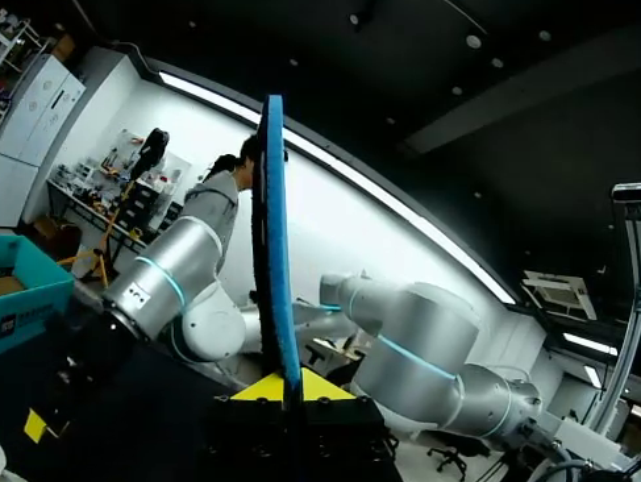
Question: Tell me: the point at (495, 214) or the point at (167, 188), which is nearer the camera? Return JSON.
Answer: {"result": "point at (167, 188)"}

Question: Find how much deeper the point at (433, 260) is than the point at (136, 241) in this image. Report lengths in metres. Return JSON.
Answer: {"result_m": 1.42}

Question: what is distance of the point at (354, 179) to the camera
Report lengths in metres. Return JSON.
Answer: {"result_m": 3.25}

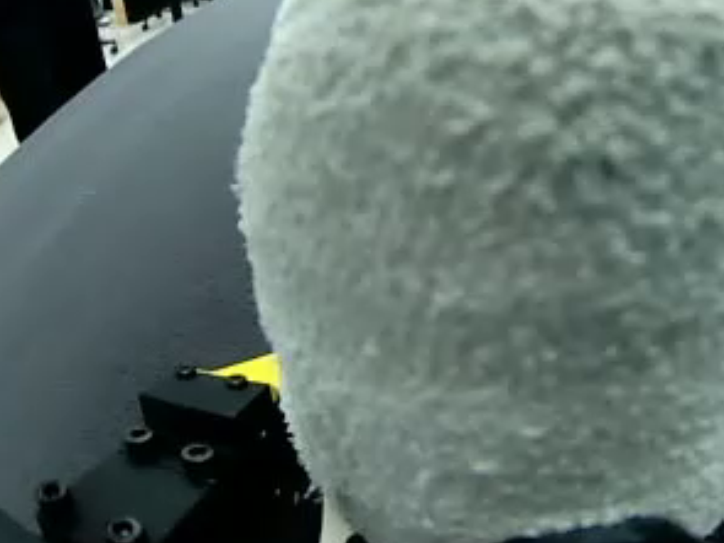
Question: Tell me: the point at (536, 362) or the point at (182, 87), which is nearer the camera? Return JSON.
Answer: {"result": "point at (536, 362)"}

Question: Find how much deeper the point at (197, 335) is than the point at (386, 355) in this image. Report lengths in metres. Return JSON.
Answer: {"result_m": 0.11}

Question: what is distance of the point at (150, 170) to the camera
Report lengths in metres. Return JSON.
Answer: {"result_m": 0.26}

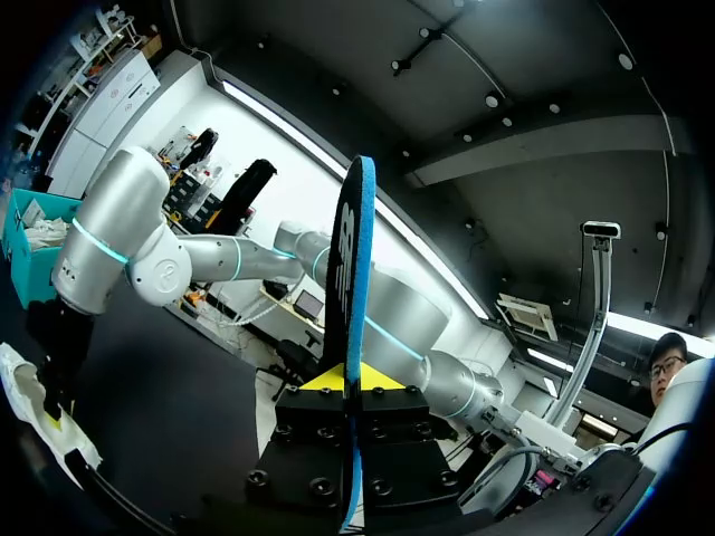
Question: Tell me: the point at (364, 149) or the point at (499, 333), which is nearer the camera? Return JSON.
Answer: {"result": "point at (364, 149)"}

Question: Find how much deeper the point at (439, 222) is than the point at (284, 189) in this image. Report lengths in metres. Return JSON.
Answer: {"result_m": 0.45}

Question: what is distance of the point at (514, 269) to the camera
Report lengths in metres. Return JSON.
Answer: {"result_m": 3.38}

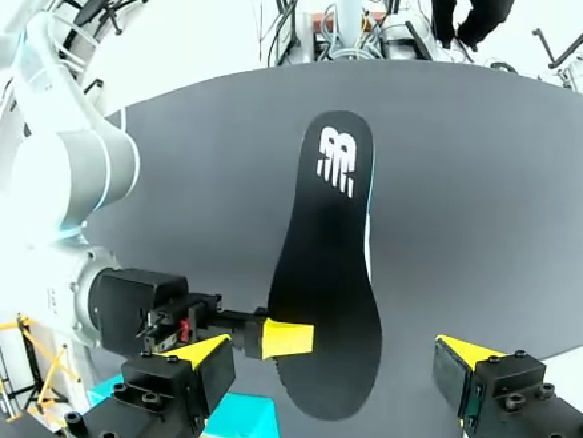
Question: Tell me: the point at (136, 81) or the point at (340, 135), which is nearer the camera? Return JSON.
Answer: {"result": "point at (340, 135)"}

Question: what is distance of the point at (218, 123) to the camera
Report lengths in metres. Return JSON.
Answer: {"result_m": 0.57}

